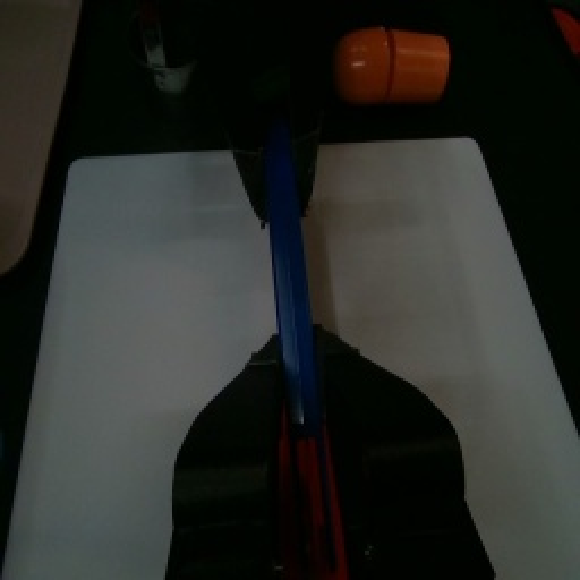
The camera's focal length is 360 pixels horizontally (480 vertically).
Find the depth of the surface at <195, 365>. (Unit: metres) Looks like 0.162 m.
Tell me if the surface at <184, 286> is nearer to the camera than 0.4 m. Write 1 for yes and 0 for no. 1
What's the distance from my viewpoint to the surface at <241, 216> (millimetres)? It's roughly 189 mm from the lens.
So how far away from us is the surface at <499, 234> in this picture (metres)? It's 0.194 m away.
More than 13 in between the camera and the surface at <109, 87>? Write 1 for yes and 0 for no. 0
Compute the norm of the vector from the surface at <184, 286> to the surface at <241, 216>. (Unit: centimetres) Straight line: 4.1 cm.
